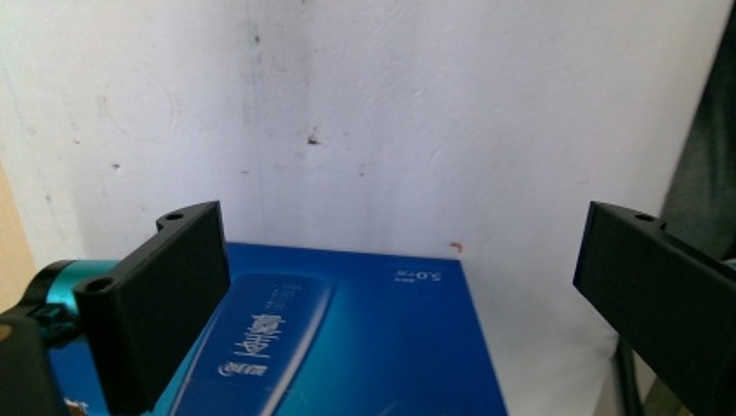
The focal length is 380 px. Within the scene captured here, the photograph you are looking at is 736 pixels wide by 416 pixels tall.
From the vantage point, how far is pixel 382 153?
0.276 meters

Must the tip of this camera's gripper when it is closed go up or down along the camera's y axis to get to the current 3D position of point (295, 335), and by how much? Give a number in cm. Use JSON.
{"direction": "down", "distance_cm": 6.7}

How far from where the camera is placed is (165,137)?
280 mm

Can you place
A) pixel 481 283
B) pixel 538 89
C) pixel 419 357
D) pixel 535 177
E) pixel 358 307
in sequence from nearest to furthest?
1. pixel 419 357
2. pixel 358 307
3. pixel 538 89
4. pixel 535 177
5. pixel 481 283

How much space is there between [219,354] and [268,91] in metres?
0.174

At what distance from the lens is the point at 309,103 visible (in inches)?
10.47

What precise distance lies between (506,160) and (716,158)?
24.3 cm

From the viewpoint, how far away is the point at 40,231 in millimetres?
313

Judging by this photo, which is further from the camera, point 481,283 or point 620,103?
point 481,283

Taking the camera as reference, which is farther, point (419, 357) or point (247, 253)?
point (247, 253)

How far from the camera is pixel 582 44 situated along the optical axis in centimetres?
24.4

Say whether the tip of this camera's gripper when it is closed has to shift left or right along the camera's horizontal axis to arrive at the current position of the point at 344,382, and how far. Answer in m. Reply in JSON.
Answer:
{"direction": "left", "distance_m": 0.021}

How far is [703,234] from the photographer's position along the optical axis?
0.375 meters

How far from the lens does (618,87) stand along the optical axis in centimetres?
25.2

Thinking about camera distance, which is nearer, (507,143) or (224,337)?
(224,337)

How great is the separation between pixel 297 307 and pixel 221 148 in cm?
13.5

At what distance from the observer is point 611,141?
0.869ft

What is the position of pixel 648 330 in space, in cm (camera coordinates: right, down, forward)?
(5.8, 2.5, 7.8)

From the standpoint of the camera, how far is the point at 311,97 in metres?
0.265

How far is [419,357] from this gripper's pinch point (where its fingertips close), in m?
0.115

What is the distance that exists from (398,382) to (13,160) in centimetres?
33.5

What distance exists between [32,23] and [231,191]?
0.564ft

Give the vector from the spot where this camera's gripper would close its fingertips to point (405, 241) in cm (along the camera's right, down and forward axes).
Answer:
(2.0, 2.5, 18.9)

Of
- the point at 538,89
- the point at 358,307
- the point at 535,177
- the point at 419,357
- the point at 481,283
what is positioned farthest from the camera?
the point at 481,283

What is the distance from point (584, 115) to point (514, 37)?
2.89 inches

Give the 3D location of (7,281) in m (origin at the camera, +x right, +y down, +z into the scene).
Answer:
(-0.319, 0.065, 0.332)

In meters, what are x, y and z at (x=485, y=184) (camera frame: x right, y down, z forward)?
(0.087, -0.018, 0.281)
